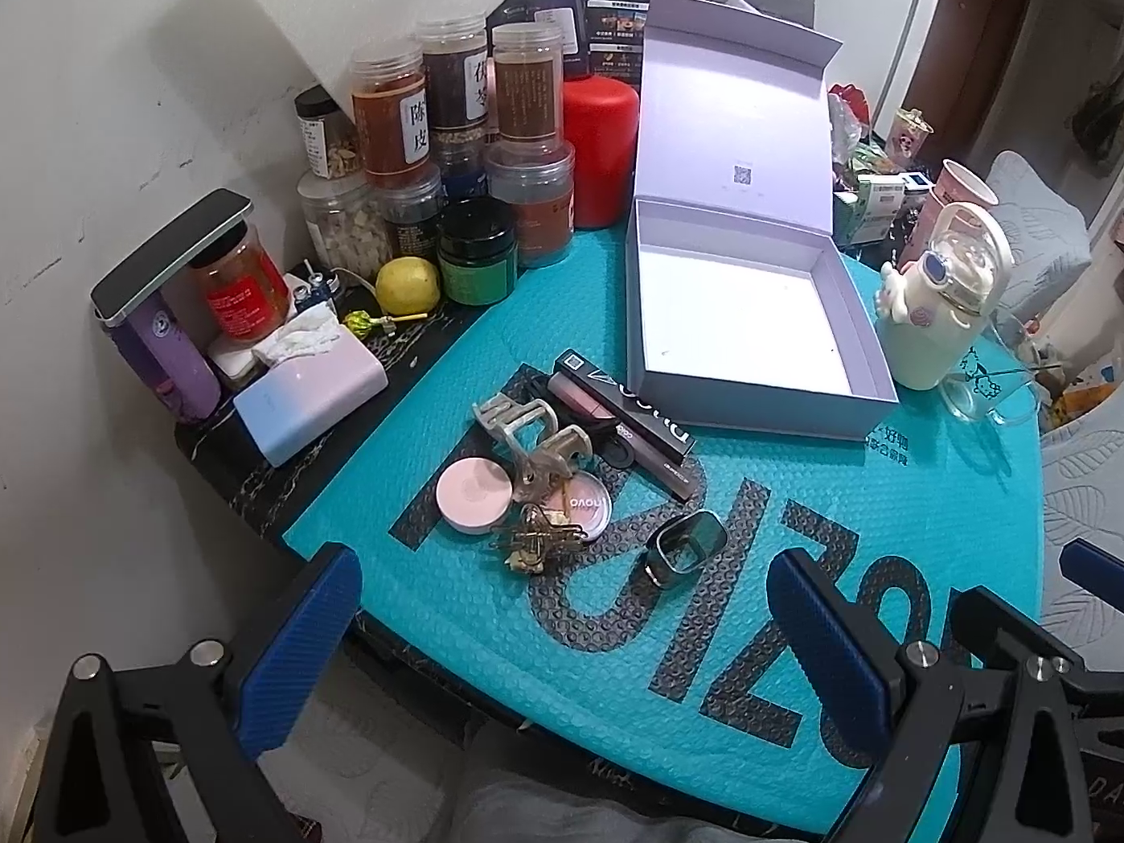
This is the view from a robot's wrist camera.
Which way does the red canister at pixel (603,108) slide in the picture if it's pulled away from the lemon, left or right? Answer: right
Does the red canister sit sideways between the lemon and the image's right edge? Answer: yes
